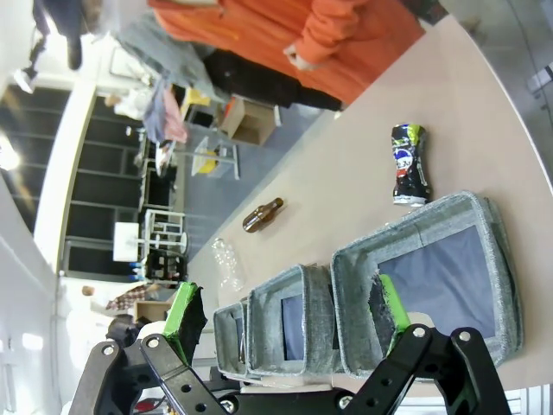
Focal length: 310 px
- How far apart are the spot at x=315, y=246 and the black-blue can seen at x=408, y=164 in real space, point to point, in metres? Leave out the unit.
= 0.33
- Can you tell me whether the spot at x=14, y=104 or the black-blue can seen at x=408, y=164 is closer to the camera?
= black-blue can seen at x=408, y=164
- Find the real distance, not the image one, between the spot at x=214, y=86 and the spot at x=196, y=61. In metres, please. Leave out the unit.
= 0.19
